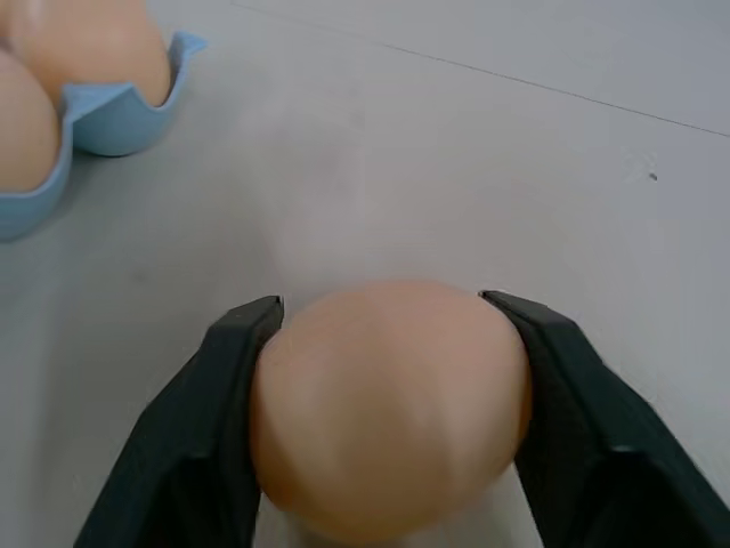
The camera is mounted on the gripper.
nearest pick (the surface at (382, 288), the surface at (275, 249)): the surface at (382, 288)
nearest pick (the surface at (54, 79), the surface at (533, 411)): the surface at (533, 411)
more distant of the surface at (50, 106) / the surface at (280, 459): the surface at (50, 106)
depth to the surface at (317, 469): 6 cm
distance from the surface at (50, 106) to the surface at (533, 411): 14 cm
